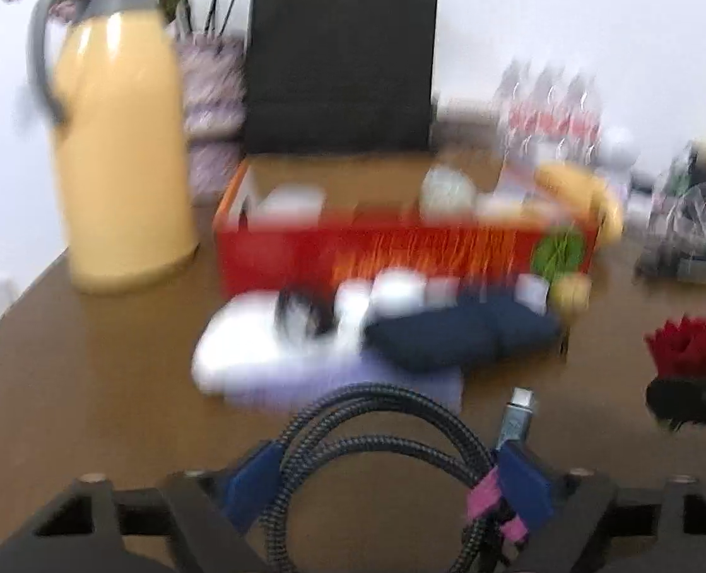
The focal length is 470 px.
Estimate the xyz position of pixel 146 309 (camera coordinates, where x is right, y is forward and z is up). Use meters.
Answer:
(-0.171, 0.359, -0.016)

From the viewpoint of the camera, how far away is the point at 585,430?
239 millimetres

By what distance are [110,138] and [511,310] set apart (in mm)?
348

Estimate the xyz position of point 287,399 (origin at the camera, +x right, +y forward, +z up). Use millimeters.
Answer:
(-39, 265, -65)

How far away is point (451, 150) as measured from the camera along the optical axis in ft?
2.12

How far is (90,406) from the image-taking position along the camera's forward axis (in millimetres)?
254

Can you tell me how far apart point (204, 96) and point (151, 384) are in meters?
0.44

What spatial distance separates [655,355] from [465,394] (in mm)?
120

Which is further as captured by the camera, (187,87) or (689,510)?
(187,87)

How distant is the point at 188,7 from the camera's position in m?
0.52

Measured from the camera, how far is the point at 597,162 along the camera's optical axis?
71.3cm

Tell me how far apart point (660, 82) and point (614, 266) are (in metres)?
0.51

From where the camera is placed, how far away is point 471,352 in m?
0.27

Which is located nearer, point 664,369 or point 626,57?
point 664,369

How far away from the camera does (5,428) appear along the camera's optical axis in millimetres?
228

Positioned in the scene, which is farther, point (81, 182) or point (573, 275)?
point (573, 275)

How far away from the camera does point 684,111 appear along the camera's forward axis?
2.285 feet

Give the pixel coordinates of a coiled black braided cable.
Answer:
[383, 419]
